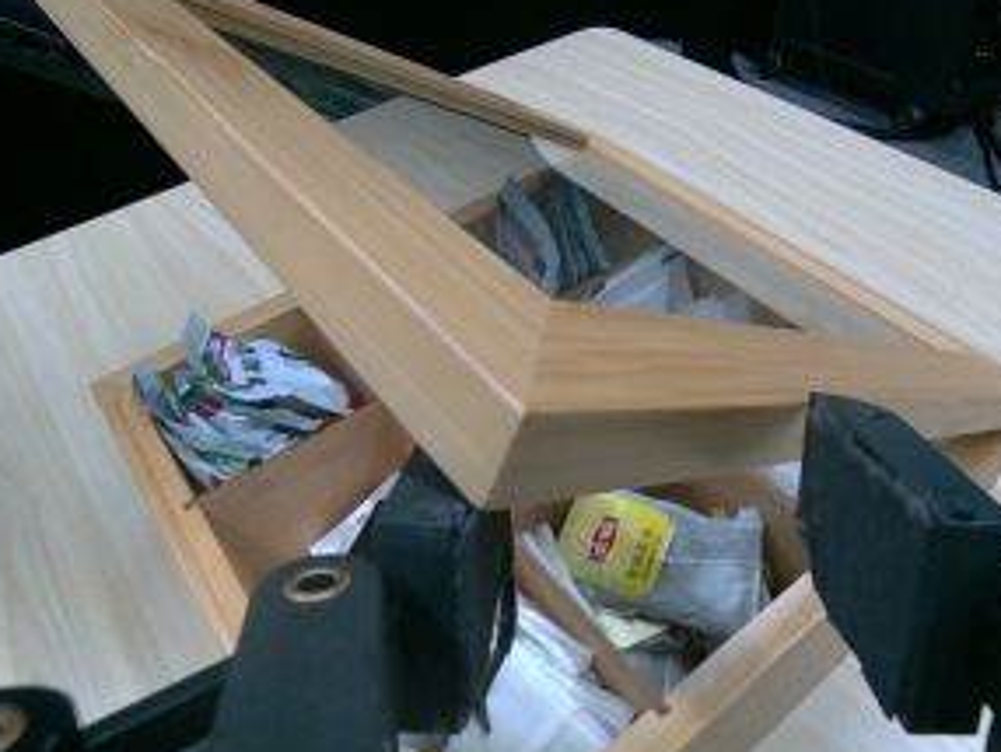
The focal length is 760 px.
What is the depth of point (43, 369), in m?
0.391
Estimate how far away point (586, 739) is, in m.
0.198
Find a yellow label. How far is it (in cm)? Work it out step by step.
Position in the image: (621, 533)
Edges: (566, 526), (662, 558)
Apparent span = √((662 − 566)² + (558 − 526)²) = 101 px
Real span ≈ 3.1 cm
Distance from the camera = focal length × real span / apparent span = 760 × 3.1 / 101 = 23.3 cm
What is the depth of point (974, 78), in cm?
160.4
